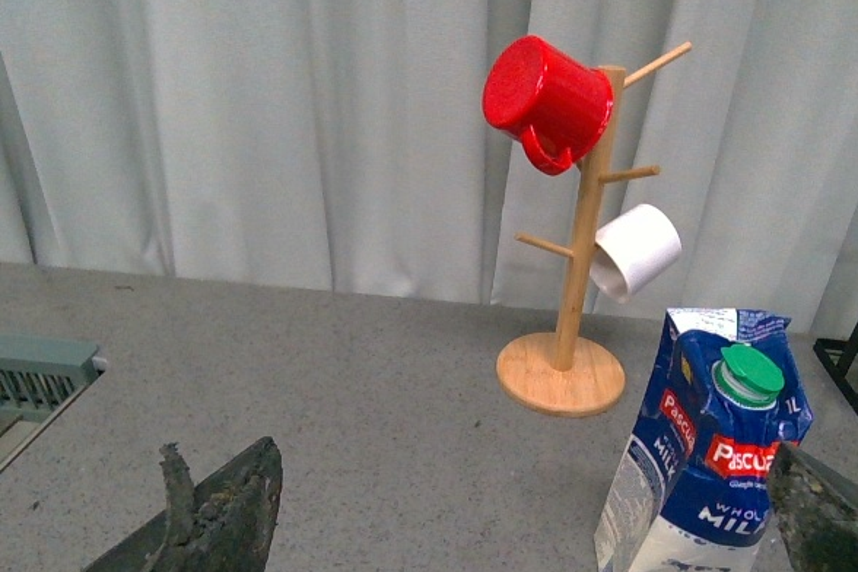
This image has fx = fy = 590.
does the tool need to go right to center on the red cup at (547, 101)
Yes.
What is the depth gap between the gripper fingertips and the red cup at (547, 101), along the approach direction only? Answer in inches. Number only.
13.8
